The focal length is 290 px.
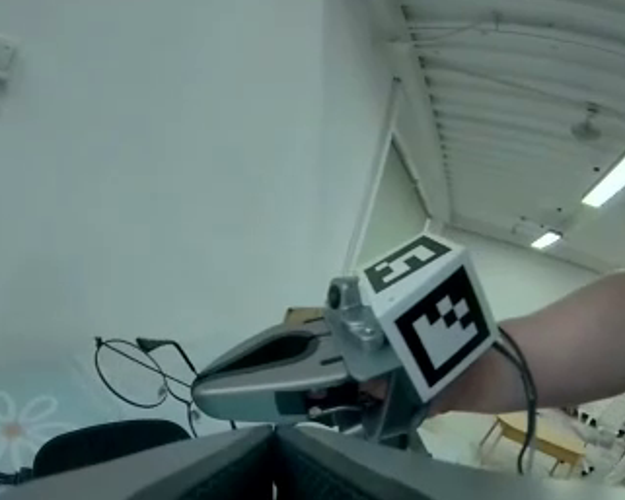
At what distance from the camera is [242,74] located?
0.858 metres

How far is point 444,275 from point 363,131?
1.685 meters

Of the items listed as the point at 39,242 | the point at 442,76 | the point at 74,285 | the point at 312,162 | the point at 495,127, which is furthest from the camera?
the point at 495,127

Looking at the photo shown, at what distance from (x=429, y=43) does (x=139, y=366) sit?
2.227 metres

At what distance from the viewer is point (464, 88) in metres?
1.987

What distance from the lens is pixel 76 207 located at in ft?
1.775

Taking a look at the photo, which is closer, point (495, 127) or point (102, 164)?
point (102, 164)

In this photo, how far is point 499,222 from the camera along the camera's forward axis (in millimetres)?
3968

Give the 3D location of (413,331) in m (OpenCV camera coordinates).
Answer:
(0.051, 0.040, 0.142)

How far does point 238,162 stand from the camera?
938mm

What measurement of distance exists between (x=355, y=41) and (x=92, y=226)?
147.5 centimetres

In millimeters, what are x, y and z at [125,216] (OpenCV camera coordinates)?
(-464, -93, 651)

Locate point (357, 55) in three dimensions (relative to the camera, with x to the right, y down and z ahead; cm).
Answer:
(25.0, -101.4, 141.8)

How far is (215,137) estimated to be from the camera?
2.735ft

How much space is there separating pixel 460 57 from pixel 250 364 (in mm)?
2278

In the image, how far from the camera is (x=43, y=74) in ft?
1.354

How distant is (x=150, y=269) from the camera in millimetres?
743

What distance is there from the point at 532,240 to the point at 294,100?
4.219 meters

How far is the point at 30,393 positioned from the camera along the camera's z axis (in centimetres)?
24.8

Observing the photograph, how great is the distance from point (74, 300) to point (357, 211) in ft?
5.190

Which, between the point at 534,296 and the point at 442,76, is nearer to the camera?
the point at 442,76

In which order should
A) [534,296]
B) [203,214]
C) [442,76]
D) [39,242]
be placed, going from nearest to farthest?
[39,242], [203,214], [442,76], [534,296]

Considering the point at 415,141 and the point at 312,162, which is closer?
the point at 312,162
